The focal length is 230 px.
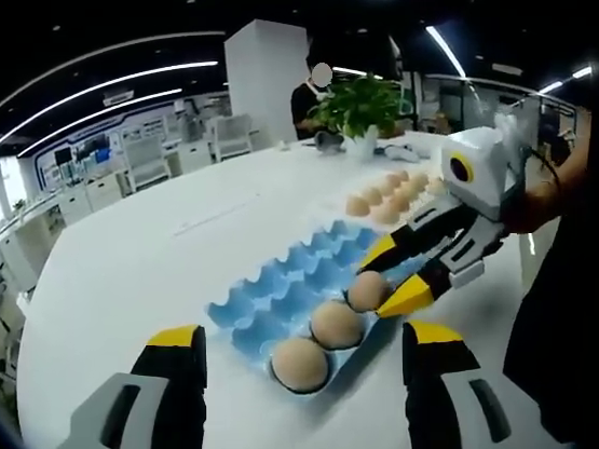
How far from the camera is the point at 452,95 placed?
4506 mm

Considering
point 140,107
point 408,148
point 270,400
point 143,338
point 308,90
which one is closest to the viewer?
point 270,400

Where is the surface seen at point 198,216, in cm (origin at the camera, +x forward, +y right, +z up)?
(51.1, -24.3, 1.9)

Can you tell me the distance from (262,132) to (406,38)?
4148 millimetres

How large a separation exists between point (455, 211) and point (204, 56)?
18.332ft

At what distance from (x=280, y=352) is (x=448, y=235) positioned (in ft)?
0.653

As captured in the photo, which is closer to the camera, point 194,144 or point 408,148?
point 408,148

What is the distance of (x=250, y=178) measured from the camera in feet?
2.425

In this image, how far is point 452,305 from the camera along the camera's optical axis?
212mm

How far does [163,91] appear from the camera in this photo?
474.4cm

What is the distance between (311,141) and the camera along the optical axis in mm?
1295

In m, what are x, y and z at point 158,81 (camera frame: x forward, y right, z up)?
(4.399, -3.832, 3.833)

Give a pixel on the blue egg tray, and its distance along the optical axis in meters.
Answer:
[271,281], 0.263 meters

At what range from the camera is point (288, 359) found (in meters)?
0.145

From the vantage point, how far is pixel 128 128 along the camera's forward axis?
487.4 cm

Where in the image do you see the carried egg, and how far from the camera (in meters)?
(368, 291), 0.192 meters

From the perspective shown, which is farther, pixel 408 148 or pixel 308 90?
pixel 308 90

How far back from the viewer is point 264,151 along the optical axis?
1.175m

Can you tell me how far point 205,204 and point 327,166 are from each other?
1.394ft
